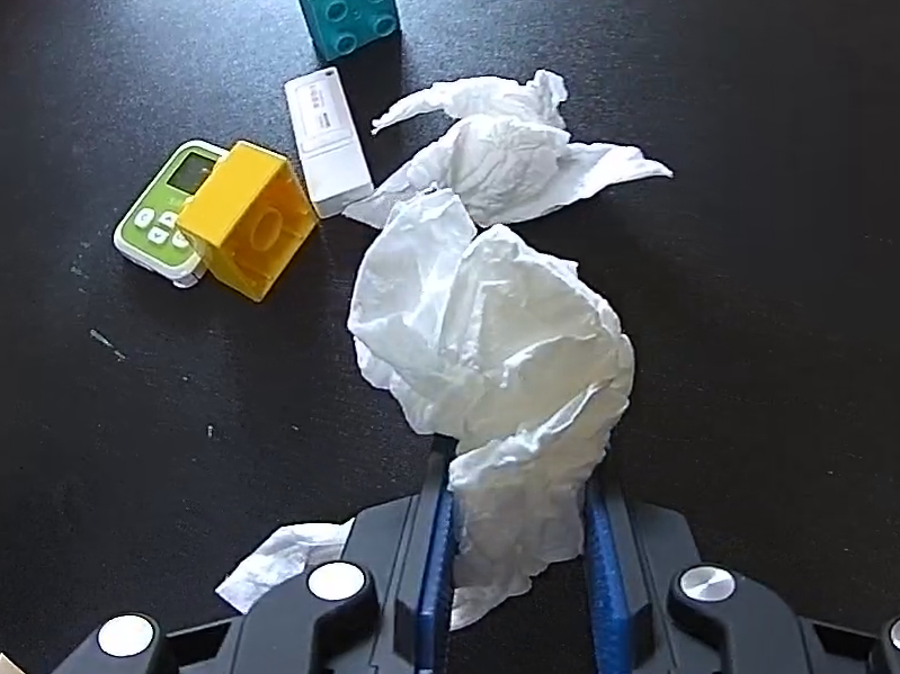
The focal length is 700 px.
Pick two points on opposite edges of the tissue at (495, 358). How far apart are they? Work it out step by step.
Real size: about 6.7 cm
Edges: (435, 190), (568, 559)
Size in pixels = sqrt((568 - 435)^2 + (559 - 190)^2) = 392 px
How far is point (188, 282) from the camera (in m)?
0.19
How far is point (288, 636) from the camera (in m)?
0.07
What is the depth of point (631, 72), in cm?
23.0
